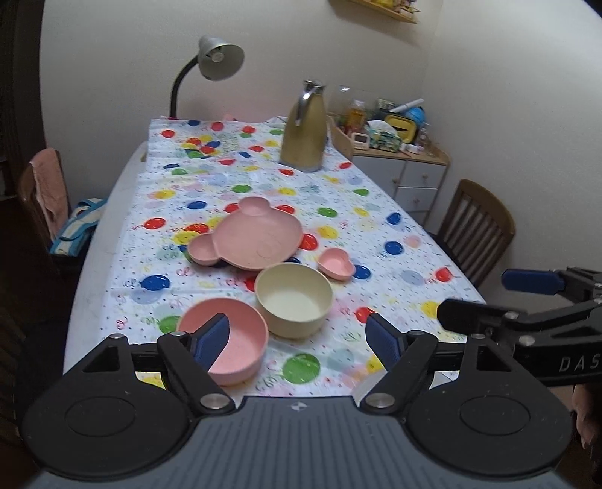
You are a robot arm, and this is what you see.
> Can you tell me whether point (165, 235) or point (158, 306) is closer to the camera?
point (158, 306)
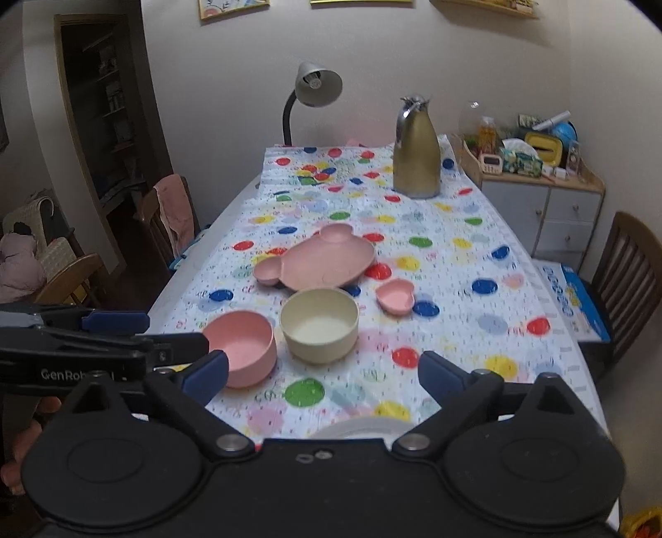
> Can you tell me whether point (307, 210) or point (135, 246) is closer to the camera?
point (307, 210)
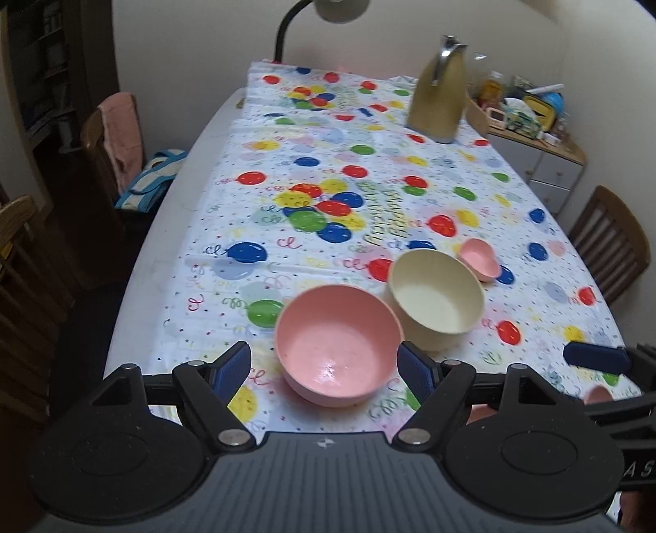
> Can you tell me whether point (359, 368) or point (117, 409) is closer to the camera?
point (117, 409)
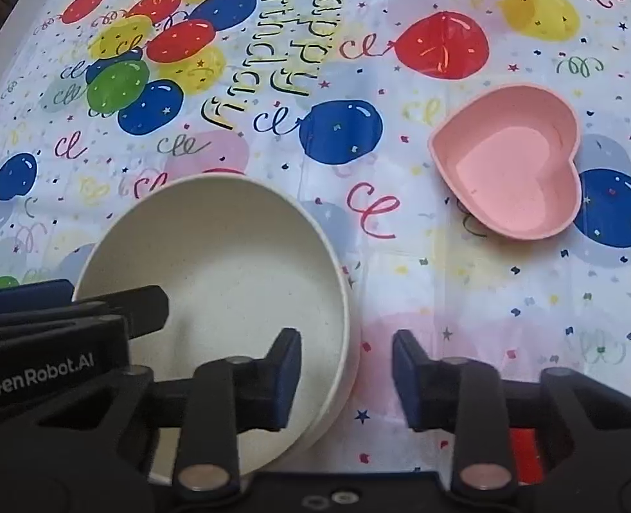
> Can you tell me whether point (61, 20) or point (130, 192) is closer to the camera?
point (130, 192)
